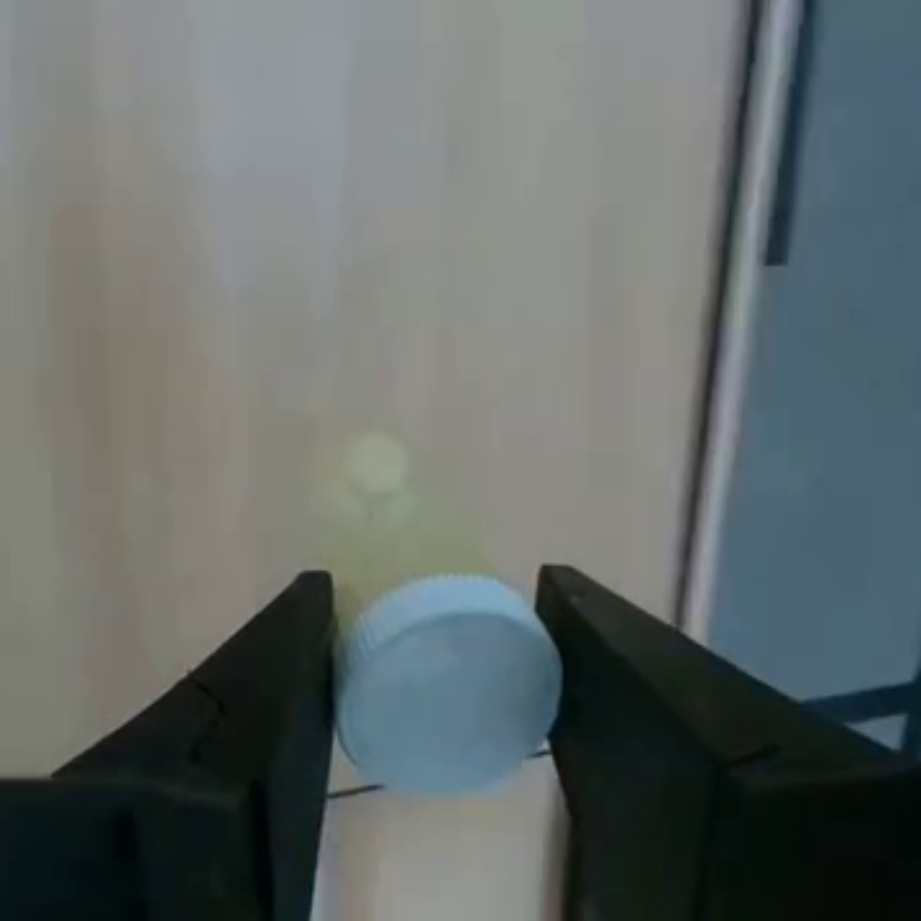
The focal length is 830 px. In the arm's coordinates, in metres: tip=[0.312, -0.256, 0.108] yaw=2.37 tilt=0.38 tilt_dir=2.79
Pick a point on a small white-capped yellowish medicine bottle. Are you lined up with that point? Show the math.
Small white-capped yellowish medicine bottle: pixel (446, 679)
Spot straight below the gripper: (429, 607)
Offset right in the image ≈ -0.007 m, after correcting for the viewing angle (in raw pixels, the point is right of the landing spot)
Offset up in the image ≈ -0.001 m
Image right, in the arm's axes = (cos(yaw), sin(yaw)) = (cos(2.37), sin(2.37)) = (-0.717, 0.697)
Image up, in the arm's axes = (-sin(yaw), cos(yaw)) = (-0.697, -0.717)
Move = offset right * image right + offset up * image up = -0.007 * (-0.717, 0.697) + (-0.001) * (-0.697, -0.717) = (0.006, -0.004) m
Goal = tip + move = (0.312, -0.256) + (0.006, -0.004) = (0.318, -0.260) m
Length of the move = sqrt(0.006^2 + (-0.004)^2) = 0.007 m
Lined up (within 0.02 m)? 0.007 < 0.02, so yes
